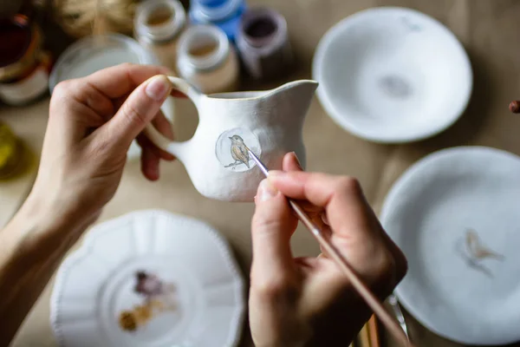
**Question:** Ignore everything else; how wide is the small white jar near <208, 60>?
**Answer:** Around 56 mm.

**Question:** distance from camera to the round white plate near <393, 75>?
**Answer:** Around 661 mm.

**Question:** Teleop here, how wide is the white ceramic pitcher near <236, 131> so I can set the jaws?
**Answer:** Around 112 mm.

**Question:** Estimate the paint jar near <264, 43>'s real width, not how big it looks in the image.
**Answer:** Around 49 mm.

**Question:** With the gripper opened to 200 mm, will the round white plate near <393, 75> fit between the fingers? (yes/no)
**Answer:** Yes.

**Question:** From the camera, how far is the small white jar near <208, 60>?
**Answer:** Around 620 mm.

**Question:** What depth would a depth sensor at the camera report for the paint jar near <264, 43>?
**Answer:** Around 637 mm.

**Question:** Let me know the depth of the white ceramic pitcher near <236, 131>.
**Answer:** Around 479 mm.

